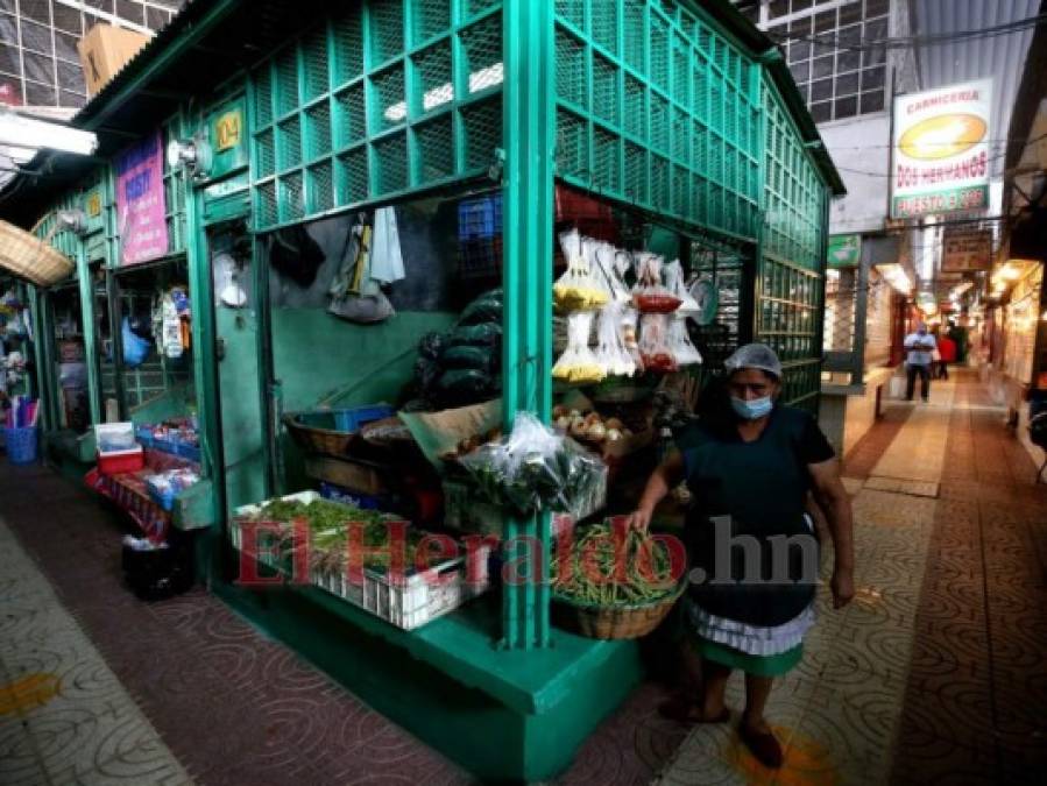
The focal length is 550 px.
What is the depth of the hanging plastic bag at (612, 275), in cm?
322.7
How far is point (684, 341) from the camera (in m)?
3.825
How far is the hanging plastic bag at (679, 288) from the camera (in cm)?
377.9
